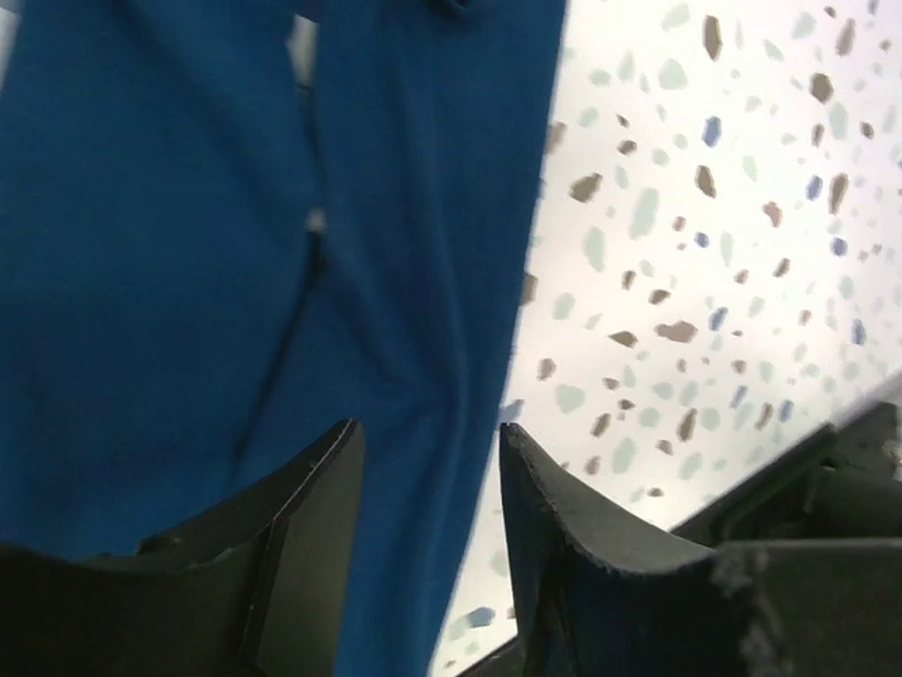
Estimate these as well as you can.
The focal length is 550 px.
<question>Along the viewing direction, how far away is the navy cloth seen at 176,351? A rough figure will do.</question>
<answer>7in</answer>
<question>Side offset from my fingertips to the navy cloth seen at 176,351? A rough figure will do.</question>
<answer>left 4in</answer>
